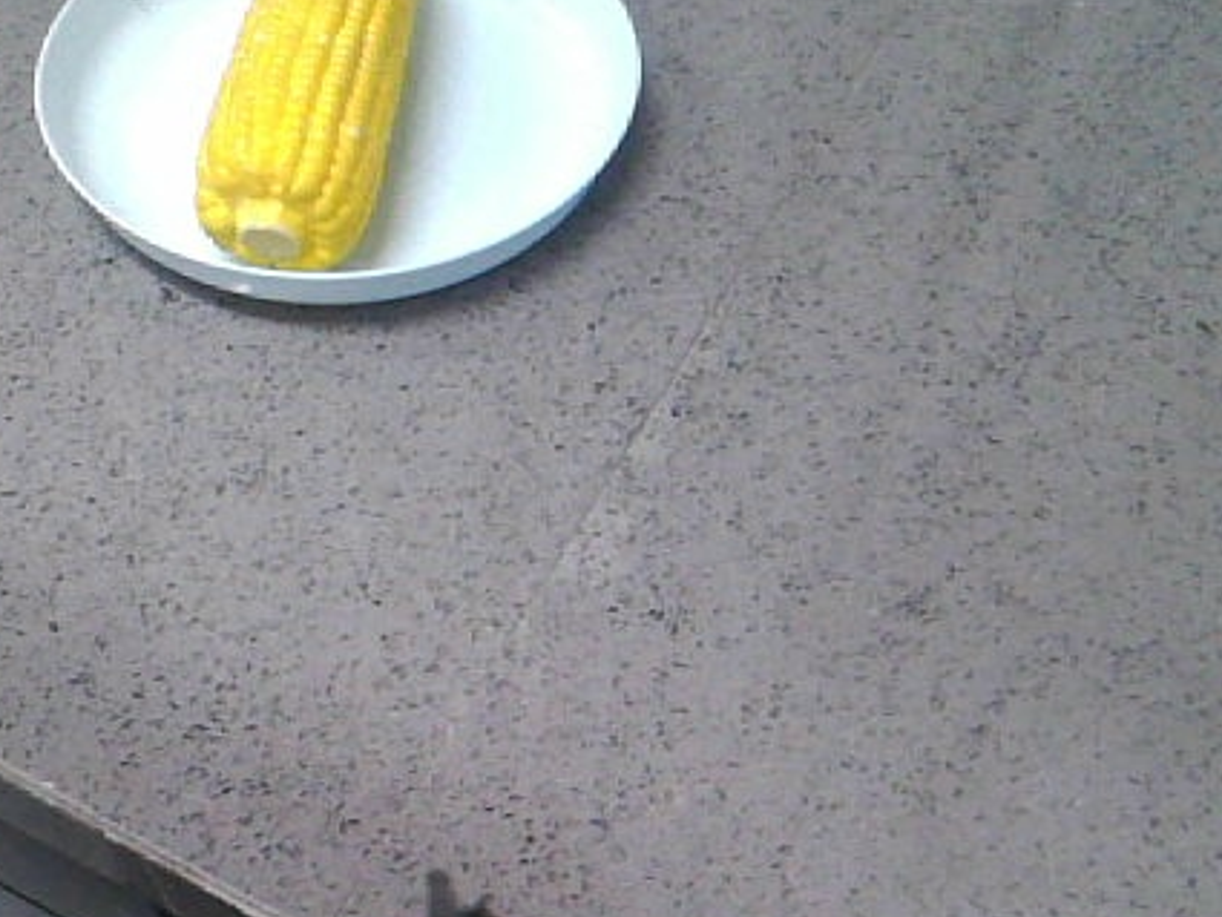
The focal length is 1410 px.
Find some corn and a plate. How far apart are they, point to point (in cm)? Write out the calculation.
Corn: pixel (297, 133), depth ≈ 38.0 cm
Plate: pixel (521, 87), depth ≈ 45.1 cm
Gap across the image ≈ 7.7 cm
Depth gap = 45.1 - 38.0 = 7.1 cm
Straight-line distance = √(gap across the image² + depth gap²) = √(7.7² + 7.1²) = 10.5 cm
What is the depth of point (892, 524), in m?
0.366
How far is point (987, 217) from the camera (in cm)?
42.3
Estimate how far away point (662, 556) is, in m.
0.362
